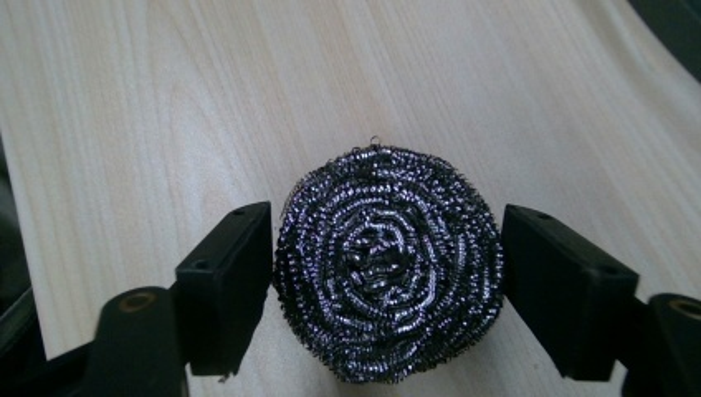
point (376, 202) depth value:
0.081 metres
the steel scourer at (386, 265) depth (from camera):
0.079 metres
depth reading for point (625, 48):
0.126 metres
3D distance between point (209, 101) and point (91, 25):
0.060 metres
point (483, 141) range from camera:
0.124 metres
